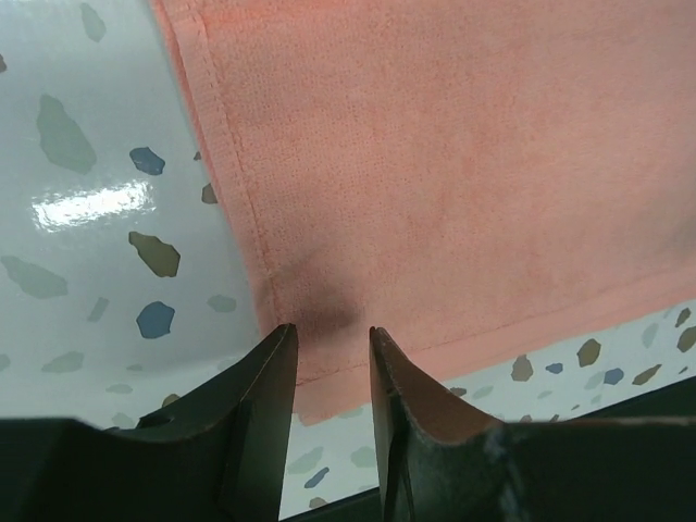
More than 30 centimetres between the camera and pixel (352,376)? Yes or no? no
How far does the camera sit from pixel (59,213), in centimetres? 12.6
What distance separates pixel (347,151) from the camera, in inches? 5.5
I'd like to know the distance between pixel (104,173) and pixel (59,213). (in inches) 0.7
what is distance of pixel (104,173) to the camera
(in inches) 4.9
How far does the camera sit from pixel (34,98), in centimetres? 11.2
